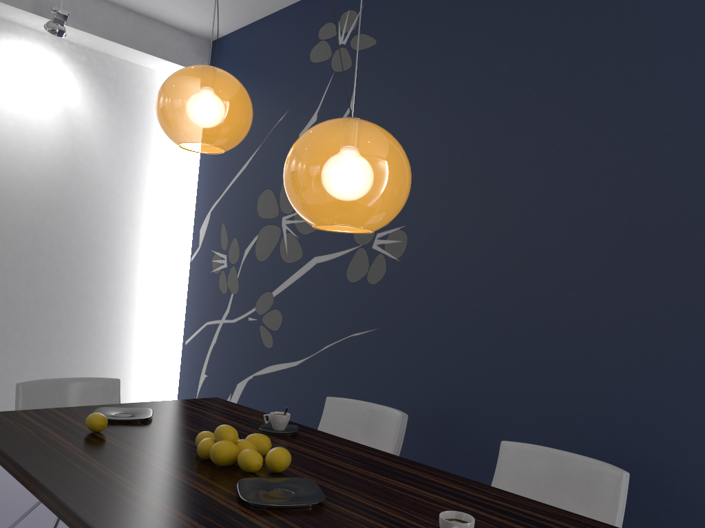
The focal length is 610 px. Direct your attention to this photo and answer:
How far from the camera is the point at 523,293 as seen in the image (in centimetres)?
298

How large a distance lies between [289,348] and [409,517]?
271 cm

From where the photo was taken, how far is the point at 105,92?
16.7 feet

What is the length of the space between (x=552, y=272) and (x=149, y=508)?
6.79 feet

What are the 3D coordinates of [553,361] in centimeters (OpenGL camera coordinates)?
(93, -45, -283)

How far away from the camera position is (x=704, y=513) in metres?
2.34

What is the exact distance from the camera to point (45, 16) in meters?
4.47

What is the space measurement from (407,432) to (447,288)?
0.84 m

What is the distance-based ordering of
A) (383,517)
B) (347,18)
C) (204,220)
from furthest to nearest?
(204,220) > (347,18) > (383,517)

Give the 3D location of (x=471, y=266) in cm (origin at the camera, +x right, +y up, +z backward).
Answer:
(63, -1, -321)

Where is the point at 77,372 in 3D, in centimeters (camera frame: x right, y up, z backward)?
(-224, -89, -496)

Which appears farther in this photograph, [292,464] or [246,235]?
[246,235]

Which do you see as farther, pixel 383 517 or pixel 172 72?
pixel 172 72

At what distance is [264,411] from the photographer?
437 cm

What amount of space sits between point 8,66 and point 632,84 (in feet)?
14.1

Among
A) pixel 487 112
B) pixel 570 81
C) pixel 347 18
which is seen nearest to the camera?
pixel 570 81

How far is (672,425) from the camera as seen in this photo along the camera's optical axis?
96.3 inches

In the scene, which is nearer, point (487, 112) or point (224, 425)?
point (224, 425)

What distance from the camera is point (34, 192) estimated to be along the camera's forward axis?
4.72 m

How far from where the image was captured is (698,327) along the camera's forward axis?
2.41 meters

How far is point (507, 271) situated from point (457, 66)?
3.96 feet

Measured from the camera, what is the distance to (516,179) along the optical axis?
10.1 ft

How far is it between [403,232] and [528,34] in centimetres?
124
